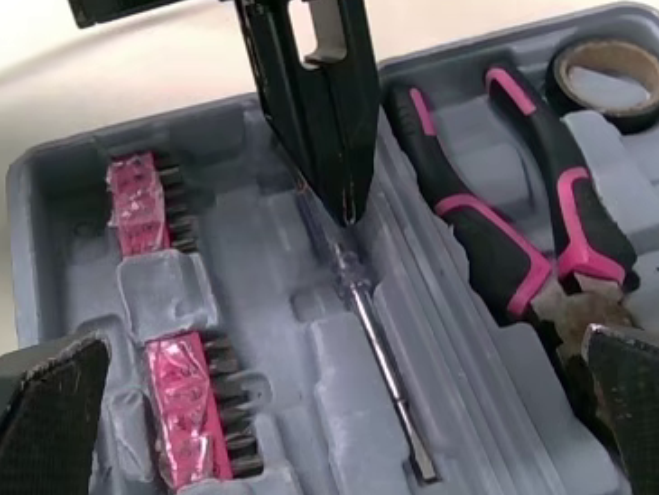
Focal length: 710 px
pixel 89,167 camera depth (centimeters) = 25
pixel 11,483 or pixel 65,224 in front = pixel 11,483
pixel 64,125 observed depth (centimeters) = 28
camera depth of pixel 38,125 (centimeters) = 28
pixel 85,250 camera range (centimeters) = 24
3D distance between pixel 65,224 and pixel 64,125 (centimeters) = 6
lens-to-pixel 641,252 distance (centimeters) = 22
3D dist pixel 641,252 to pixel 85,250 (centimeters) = 18
